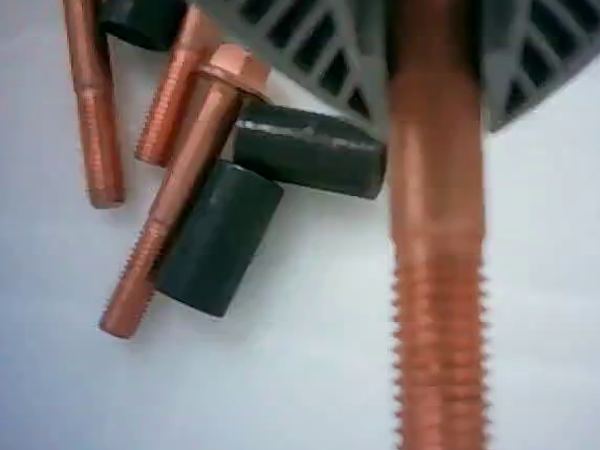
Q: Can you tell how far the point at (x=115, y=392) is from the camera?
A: 25.6 cm
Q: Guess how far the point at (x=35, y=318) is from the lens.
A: 24.3 cm
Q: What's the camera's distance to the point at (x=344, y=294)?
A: 25.3 cm
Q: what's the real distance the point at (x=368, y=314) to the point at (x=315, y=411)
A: 6.4 cm
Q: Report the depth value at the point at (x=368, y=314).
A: 25.6 cm
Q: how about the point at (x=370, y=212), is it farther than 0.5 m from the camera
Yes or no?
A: no
